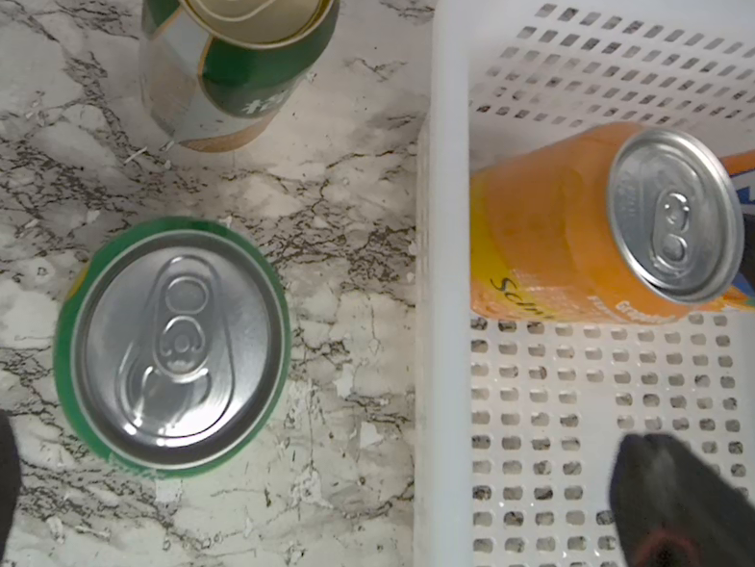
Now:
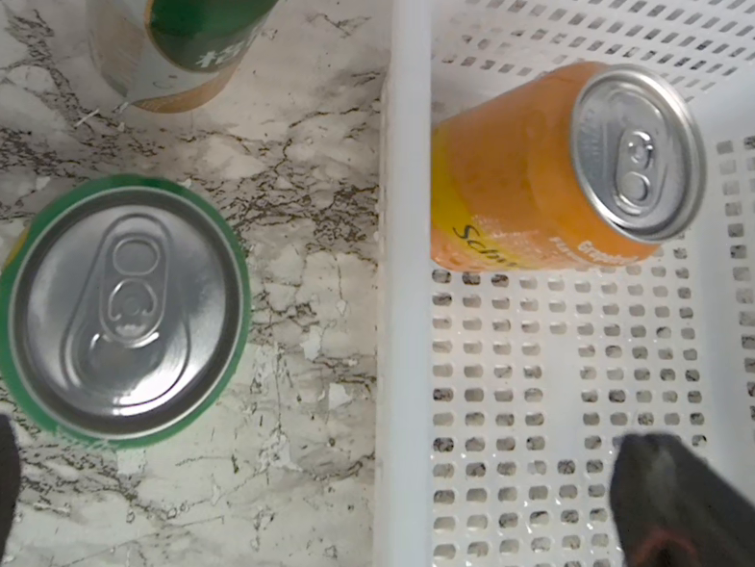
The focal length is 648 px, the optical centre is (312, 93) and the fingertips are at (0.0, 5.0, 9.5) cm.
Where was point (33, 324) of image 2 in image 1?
[91, 357]
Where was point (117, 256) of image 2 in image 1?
[170, 295]
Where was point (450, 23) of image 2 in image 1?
[485, 75]
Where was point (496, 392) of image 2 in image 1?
[533, 440]
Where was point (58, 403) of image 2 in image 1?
[112, 433]
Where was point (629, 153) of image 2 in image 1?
[665, 214]
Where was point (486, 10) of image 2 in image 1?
[520, 63]
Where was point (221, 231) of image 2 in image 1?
[265, 273]
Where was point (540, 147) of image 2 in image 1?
[577, 207]
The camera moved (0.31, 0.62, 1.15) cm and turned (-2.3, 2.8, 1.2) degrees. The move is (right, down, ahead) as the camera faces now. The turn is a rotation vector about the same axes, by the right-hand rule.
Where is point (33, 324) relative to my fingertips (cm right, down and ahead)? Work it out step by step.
Same point in image 1: (91, 357)
Lens distortion: small
With the camera's turn undone = (91, 357) rotated by (2.3, -2.8, -1.2) degrees = (64, 336)
Disparity in x = 64 - 33 = 31 px
Pixels from centre = 64 - 312 = -248 px
Depth = (focal length * move right - pixels from centre * move ahead) / disparity = (648 * 0.31 - (-248) * 1.15) / 31 = (200.88 - (-285.2)) / 31 = 486.08 / 31 = 15.7 cm
Right of the camera ≈ -6.8 cm
Down from the camera ≈ 5.2 cm
Offset = (right, down, depth) - fingertips = (-6.8, 5.2, 15.7) - (0.0, 5.0, 9.5) = (-6.8, 0.2, 6.2) cm
Between the fingers? no
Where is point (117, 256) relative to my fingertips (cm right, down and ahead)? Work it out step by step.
Same point in image 1: (170, 295)
Lens distortion: small
With the camera's turn undone = (170, 295) rotated by (2.3, -2.8, -1.2) degrees = (142, 272)
Disparity in x = 142 - 117 = 25 px
Pixels from centre = 142 - 312 = -170 px
Depth = (focal length * move right - pixels from centre * move ahead) / disparity = (648 * 0.31 - (-170) * 1.15) / 25 = (200.88 - (-195.5)) / 25 = 396.38 / 25 = 15.9 cm
Right of the camera ≈ -4.8 cm
Down from the camera ≈ 3.7 cm
Offset = (right, down, depth) - fingertips = (-4.8, 3.7, 15.9) - (0.0, 5.0, 9.5) = (-4.8, -1.3, 6.4) cm
Between the fingers? no
